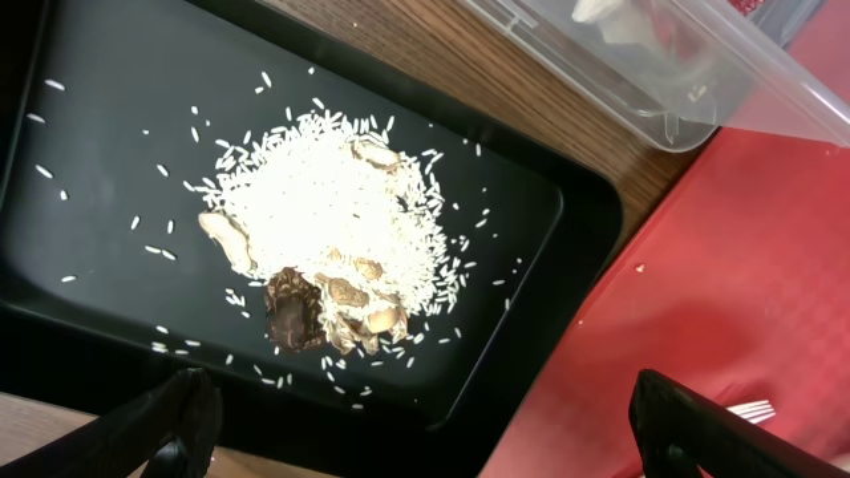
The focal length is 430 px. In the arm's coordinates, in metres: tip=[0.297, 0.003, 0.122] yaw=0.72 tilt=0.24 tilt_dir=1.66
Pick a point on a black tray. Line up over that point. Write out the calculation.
Black tray: pixel (149, 59)
Where the gripper would land: (388, 242)
Error right in the picture: about -0.102 m
Error up in the picture: about 0.083 m
Picture right, in the arm's axes = (cos(yaw), sin(yaw)) = (cos(0.72), sin(0.72)) = (0.752, 0.659)
Picture up, in the arm's axes = (-sin(yaw), cos(yaw)) = (-0.659, 0.752)
Move = error right * picture right + error up * picture up = -0.102 * (0.752, 0.659) + 0.083 * (-0.659, 0.752) = (-0.131, -0.005) m
New position = tip + move = (0.297, 0.003) + (-0.131, -0.005) = (0.166, -0.002) m
Distance to move = sqrt((-0.131)^2 + (-0.005)^2) = 0.131 m
Lined up before the move (within 0.02 m)? 0.131 >= 0.02, so no
